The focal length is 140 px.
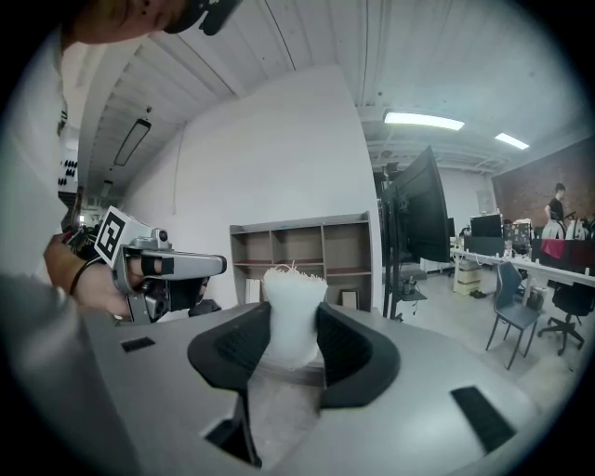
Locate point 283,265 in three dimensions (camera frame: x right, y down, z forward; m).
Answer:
(-0.109, 0.185, 0.861)

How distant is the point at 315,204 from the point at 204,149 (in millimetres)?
1357

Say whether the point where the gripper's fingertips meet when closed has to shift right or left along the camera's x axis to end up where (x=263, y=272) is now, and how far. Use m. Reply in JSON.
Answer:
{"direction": "left", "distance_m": 0.269}

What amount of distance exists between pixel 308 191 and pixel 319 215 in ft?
0.596

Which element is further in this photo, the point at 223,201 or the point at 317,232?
the point at 223,201

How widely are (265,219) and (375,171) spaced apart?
315.3 centimetres

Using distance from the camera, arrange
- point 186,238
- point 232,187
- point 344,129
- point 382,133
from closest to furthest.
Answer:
point 344,129
point 232,187
point 186,238
point 382,133

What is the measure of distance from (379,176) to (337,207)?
115.11 inches

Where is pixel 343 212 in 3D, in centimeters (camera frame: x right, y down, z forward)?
(27.4, -15.0, 86.0)

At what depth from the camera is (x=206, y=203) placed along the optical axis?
1.140 m

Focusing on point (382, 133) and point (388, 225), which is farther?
point (382, 133)

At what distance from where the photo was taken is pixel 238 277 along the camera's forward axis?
959 mm

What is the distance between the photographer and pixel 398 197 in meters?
1.041

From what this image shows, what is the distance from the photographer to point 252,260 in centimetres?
99.3

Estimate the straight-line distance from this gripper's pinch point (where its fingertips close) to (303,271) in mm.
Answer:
843

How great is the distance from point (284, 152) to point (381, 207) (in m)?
1.154

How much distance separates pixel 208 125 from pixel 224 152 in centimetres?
58.8

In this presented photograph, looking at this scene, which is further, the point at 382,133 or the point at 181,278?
the point at 382,133

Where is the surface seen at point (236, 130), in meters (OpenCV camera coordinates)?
(-0.598, -0.989, 1.062)

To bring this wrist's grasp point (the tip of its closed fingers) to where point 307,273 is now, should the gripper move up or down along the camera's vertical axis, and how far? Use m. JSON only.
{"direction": "down", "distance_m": 0.202}

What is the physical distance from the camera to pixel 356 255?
0.842 meters

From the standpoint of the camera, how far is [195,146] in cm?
121.0

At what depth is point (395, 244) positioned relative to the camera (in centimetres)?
112.4

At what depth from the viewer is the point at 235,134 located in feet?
3.485

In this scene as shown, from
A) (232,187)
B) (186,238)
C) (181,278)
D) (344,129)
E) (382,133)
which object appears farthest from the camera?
(382,133)

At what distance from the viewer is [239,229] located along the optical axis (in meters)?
1.012

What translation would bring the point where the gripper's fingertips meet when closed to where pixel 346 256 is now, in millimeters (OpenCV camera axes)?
(298, 75, 753)
